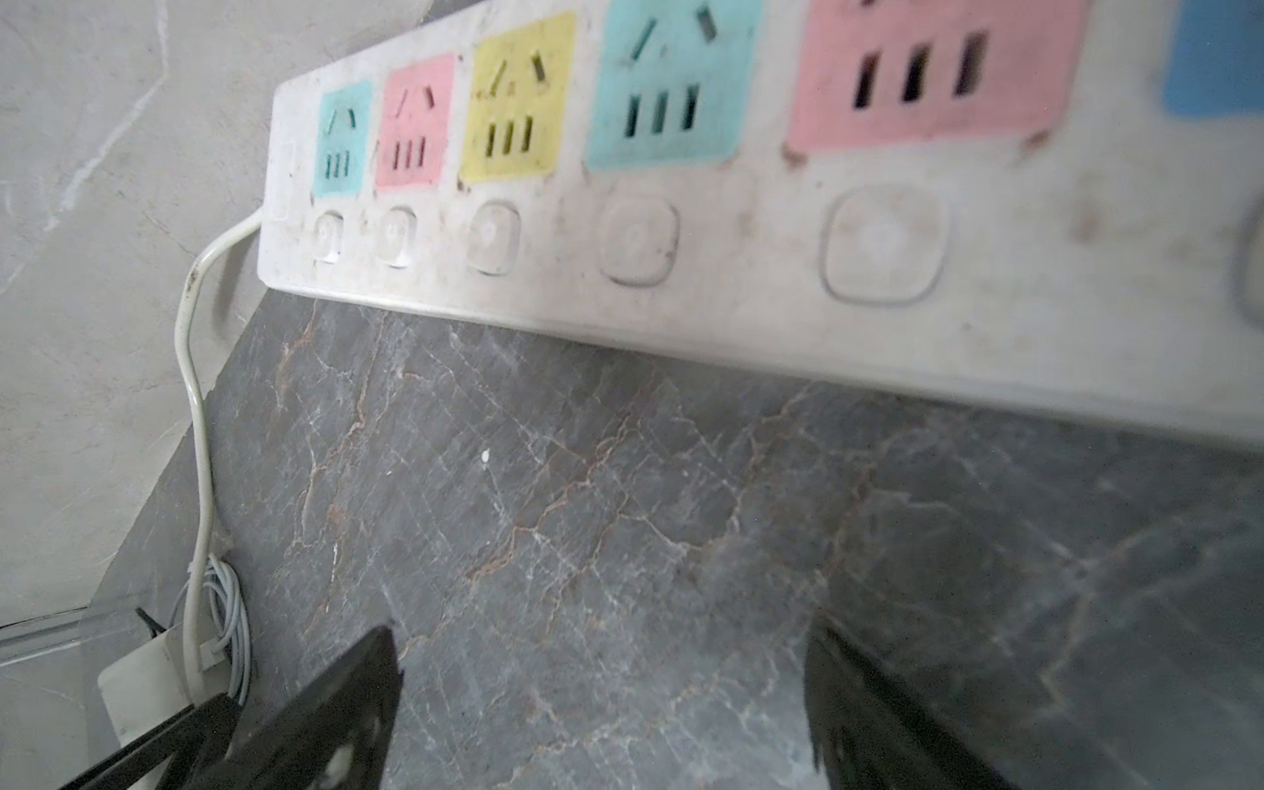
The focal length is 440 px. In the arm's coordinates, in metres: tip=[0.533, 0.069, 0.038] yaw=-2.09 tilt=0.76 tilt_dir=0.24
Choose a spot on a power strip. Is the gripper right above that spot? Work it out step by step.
Power strip: at (906, 195)
Going straight down, the gripper lands at: (663, 608)
Error right in the image: about 0.056 m
Error up in the image: about 0.078 m
Image right, in the arm's axes = (cos(yaw), sin(yaw)) = (cos(-2.09), sin(-2.09)) = (-0.496, -0.868)
Image up, in the arm's axes = (-sin(yaw), cos(yaw)) = (0.868, -0.496)
Move = error right * image right + error up * image up = 0.056 * (-0.496, -0.868) + 0.078 * (0.868, -0.496) = (0.040, -0.087) m
New position = tip + move = (0.533, 0.069) + (0.040, -0.087) = (0.573, -0.018) m
Distance to move = sqrt(0.040^2 + (-0.087)^2) = 0.096 m
Lined up (within 0.02 m)? 0.096 >= 0.02, so no
